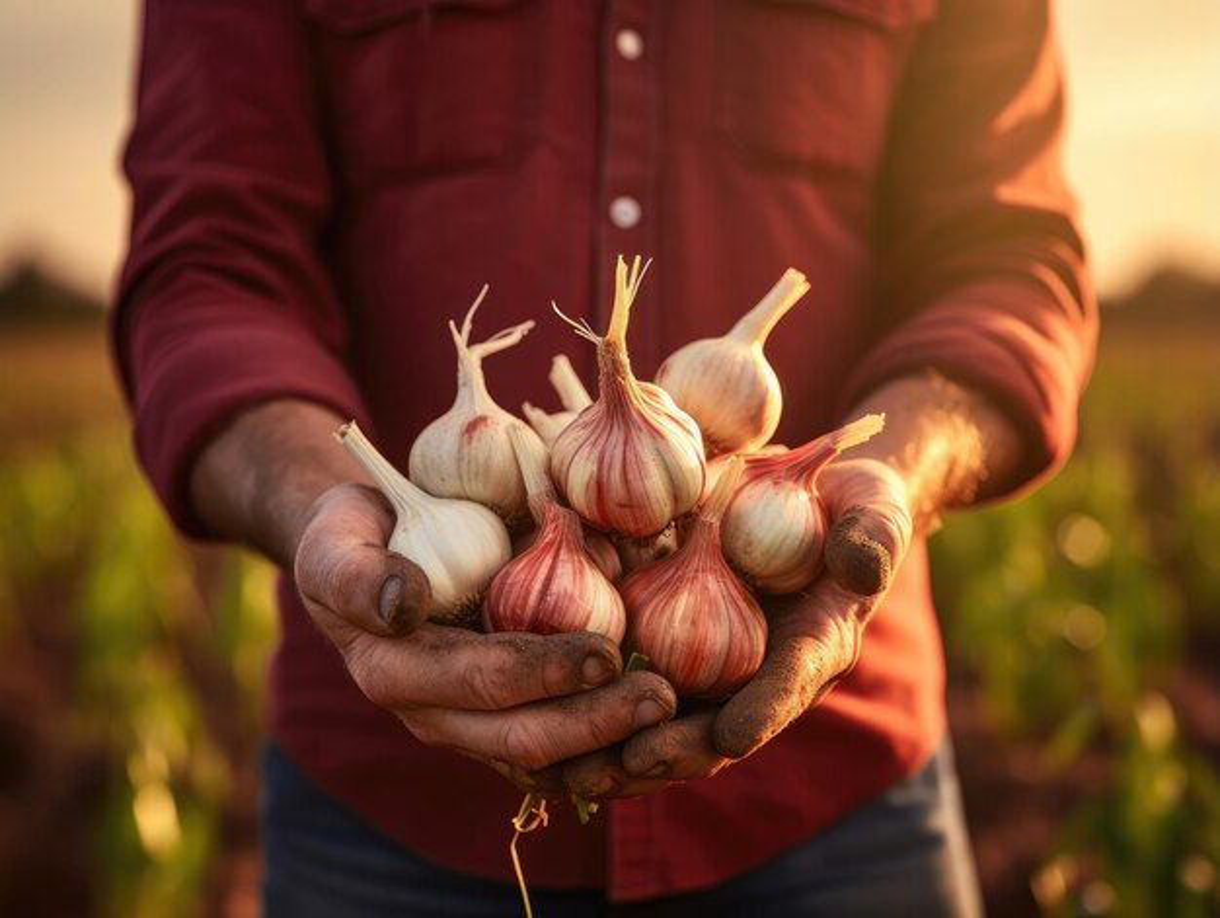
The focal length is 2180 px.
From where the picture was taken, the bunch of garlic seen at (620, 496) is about 0.72 meters away.
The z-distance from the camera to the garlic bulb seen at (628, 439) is 0.72 meters.
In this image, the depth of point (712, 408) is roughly 0.77 meters.
